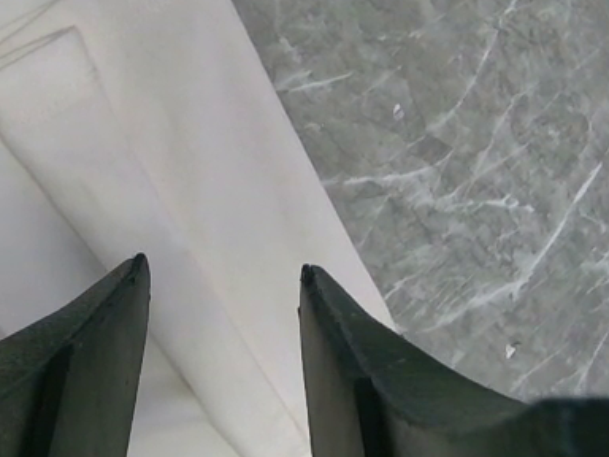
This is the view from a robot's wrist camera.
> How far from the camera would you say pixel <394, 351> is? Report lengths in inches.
Around 3.7 inches
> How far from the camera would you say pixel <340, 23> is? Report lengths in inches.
Around 10.3 inches
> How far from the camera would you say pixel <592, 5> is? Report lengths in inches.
Around 14.0 inches
